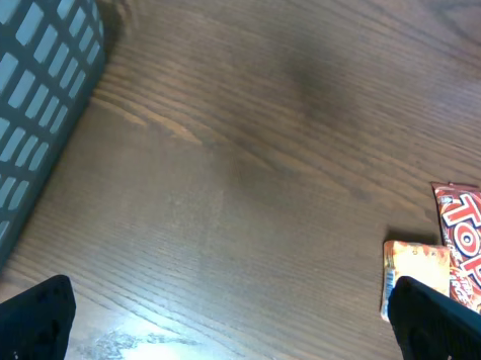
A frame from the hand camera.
The forward distance from the fingertips along the gripper's axis to the brown-and-red chocolate bar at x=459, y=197 is 226 mm.
The lateral move that lines the hand up with the brown-and-red chocolate bar is 237 mm right.
